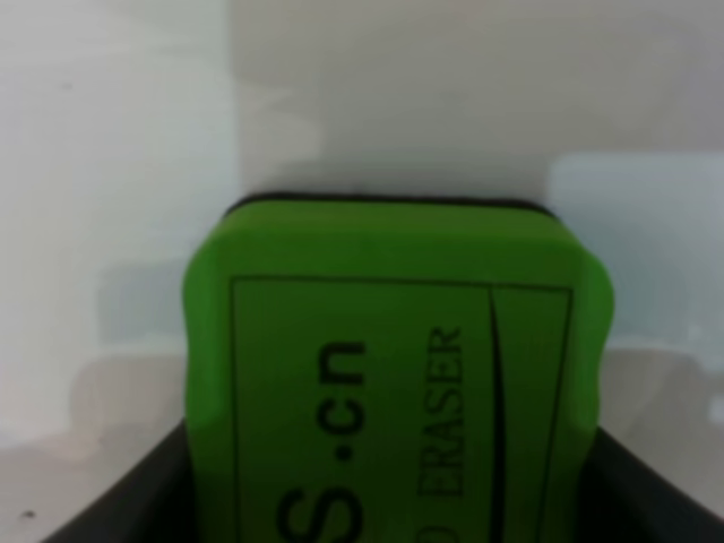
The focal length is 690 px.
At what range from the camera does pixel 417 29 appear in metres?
0.103

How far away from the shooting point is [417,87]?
4.19 inches

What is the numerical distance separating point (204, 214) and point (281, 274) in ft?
0.104

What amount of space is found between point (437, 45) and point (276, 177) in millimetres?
32

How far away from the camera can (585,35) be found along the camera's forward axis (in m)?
0.103

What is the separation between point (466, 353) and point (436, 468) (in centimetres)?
1.7

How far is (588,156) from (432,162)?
2.5cm

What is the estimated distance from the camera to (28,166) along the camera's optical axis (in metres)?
0.113

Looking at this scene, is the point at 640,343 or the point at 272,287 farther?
the point at 640,343

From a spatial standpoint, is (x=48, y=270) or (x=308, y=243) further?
(x=48, y=270)

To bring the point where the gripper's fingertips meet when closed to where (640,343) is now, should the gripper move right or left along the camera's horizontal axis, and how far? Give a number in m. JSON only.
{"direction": "right", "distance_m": 0.047}

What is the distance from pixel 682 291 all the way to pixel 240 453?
0.260 ft

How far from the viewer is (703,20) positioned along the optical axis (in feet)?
0.334

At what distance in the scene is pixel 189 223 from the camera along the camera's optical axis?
11.6cm

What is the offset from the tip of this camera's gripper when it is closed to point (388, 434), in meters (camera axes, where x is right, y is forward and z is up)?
(0.001, -0.025, 0.007)

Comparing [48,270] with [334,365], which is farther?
[48,270]

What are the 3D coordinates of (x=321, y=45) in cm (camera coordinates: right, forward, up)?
(-0.6, 10.4, 3.4)

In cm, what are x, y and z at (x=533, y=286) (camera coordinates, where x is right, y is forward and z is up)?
(2.2, 9.0, -0.2)

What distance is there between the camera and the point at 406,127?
0.358ft

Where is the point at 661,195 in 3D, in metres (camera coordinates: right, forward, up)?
(0.048, 0.113, 0.012)

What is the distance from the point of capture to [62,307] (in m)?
0.123

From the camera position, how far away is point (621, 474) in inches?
3.65

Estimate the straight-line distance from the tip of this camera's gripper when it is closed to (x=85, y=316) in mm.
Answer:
57
